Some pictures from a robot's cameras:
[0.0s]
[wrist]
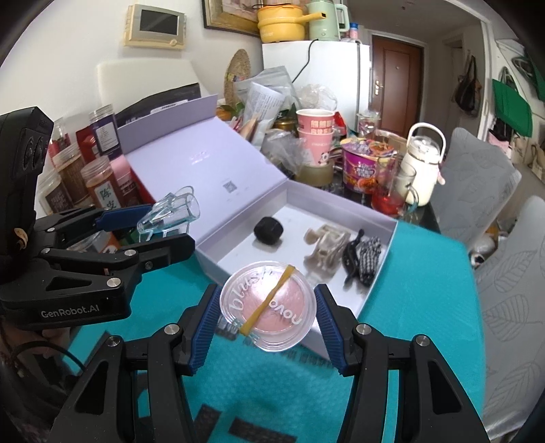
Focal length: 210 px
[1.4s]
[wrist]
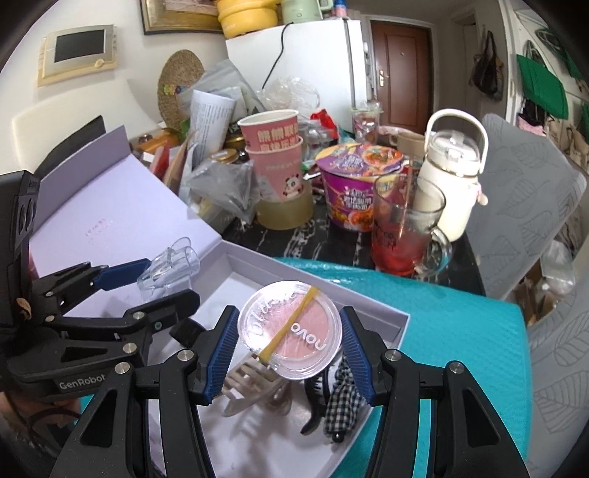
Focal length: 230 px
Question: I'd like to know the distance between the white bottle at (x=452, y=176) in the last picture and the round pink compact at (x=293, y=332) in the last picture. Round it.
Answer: Somewhere around 11 inches.

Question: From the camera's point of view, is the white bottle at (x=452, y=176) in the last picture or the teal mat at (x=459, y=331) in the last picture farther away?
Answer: The white bottle.

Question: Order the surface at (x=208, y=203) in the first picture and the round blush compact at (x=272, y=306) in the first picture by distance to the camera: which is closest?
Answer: Looks like the round blush compact at (x=272, y=306) in the first picture.

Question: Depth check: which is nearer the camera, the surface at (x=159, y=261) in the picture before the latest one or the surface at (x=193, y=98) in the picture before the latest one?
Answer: The surface at (x=159, y=261) in the picture before the latest one is closer to the camera.

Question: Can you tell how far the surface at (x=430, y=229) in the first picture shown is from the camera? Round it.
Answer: Maybe 14 inches.

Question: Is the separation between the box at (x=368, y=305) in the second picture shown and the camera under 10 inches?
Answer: Yes.

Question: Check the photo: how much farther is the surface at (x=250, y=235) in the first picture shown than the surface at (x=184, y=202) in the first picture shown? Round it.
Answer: 9 inches behind.

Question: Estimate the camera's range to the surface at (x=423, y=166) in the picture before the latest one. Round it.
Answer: The camera is 14 inches from the surface at (x=423, y=166) in the picture before the latest one.

